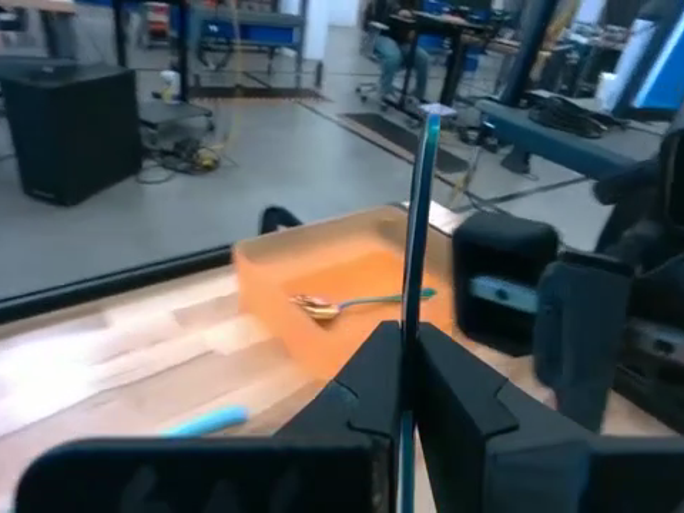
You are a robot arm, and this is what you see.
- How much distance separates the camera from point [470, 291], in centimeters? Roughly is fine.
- 20cm
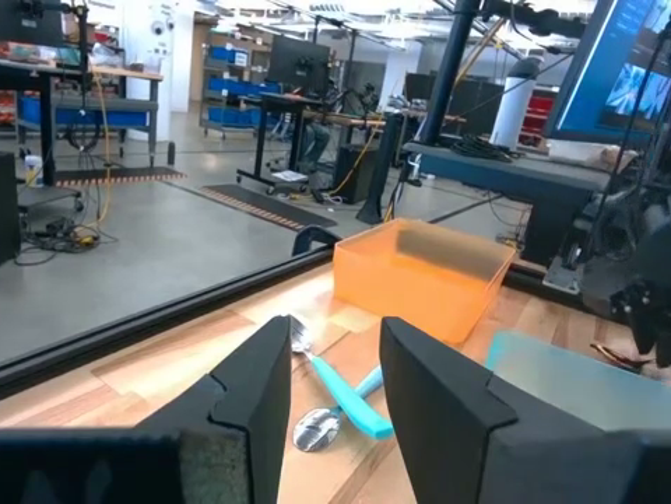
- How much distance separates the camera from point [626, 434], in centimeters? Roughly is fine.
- 4cm
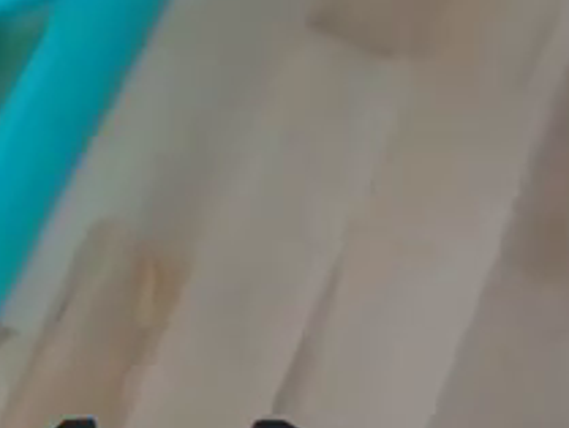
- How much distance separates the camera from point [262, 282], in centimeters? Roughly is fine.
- 31cm
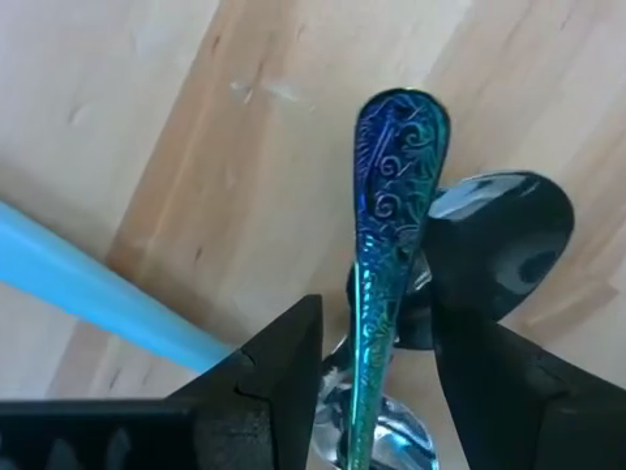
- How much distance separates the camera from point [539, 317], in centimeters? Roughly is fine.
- 12cm
